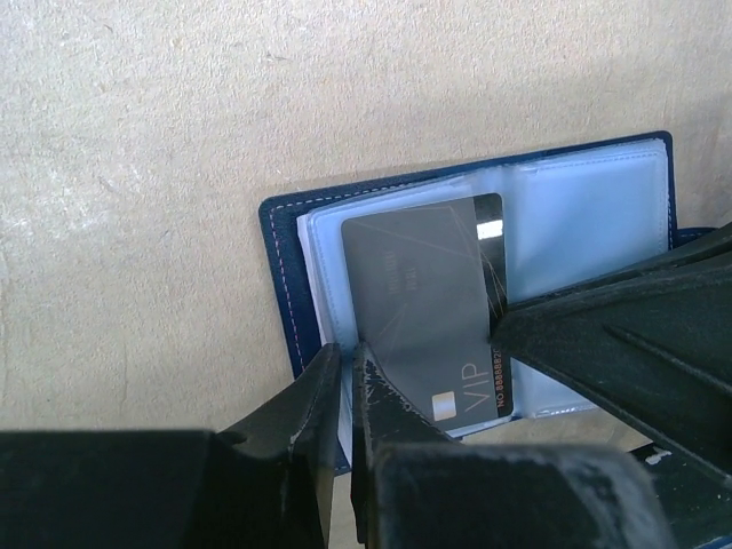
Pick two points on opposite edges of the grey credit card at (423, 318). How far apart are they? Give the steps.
Physical size ≈ 5.2 cm
Edge pixels: (358, 328), (504, 307)
Size in pixels = √((504 - 358)² + (328 - 307)²) = 148 px
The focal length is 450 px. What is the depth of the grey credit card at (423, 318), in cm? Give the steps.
Distance = focal length × physical size / size in pixels = 450 × 5.2 / 148 = 15.8 cm
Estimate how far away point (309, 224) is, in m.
0.137
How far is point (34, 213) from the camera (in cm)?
12.6
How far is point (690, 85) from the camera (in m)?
0.174
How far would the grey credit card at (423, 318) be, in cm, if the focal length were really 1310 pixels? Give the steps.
Distance = focal length × physical size / size in pixels = 1310 × 5.2 / 148 = 46.0 cm
